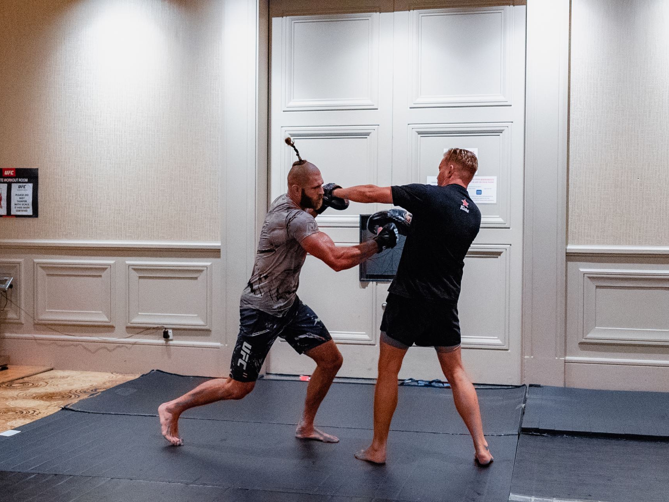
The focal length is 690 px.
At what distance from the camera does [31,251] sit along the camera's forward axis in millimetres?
5947

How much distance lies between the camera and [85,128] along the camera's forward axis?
5.84 metres

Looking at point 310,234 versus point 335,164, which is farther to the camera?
point 335,164

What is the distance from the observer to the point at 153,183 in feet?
18.8

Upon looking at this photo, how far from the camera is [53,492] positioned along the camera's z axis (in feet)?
9.95

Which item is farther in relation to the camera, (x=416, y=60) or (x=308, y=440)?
(x=416, y=60)

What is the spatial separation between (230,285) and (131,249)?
91 cm

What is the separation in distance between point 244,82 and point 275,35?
519mm

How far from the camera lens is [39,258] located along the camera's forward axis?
5.93 metres

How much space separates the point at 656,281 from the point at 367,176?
2297 millimetres

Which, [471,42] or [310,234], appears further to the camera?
[471,42]

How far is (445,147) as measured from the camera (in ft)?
17.7

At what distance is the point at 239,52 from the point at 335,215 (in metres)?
1.50

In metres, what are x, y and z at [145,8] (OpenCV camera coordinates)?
(-1.56, -2.00, 5.72)

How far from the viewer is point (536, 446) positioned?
12.3ft

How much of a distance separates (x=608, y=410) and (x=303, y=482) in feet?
7.51

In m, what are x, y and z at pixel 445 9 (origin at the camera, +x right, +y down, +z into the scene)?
(0.86, -1.87, 5.37)

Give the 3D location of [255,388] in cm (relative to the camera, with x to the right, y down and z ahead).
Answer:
(-59, 102, 515)

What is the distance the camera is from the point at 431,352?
5.42m

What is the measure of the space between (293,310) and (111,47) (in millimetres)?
3332

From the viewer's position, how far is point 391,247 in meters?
3.42
